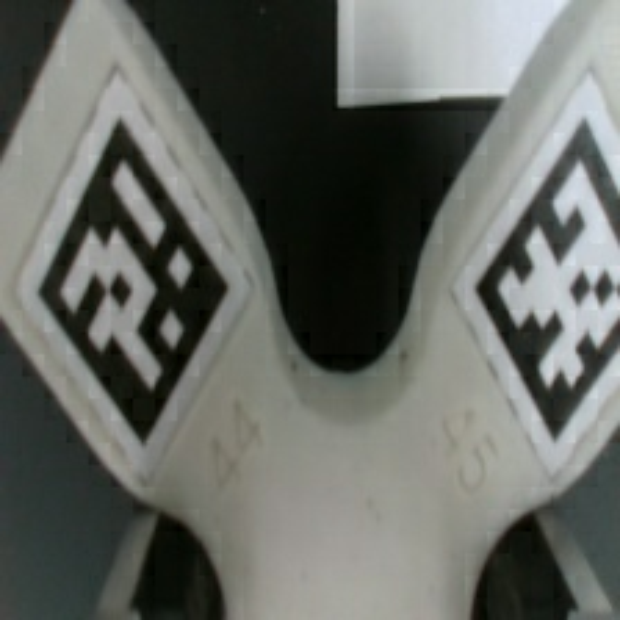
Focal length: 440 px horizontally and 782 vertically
- Along the viewing direction, how far away is the spot at pixel (433, 510)?
- about 7.1 cm
- I want to know how far the spot at pixel (45, 336) is from the camera.
- about 6.4 cm
- Check whether the distance from the camera to the spot at pixel (596, 242) is below 20 cm.
- yes
- Let me know whether the spot at pixel (172, 585) is farther from the camera than 5 cm.
- yes
- Depth reading at the spot at pixel (563, 402)?
- about 6.9 cm
- Tell me the distance between the spot at pixel (596, 242) and the spot at pixel (433, 510).
- about 3.4 cm
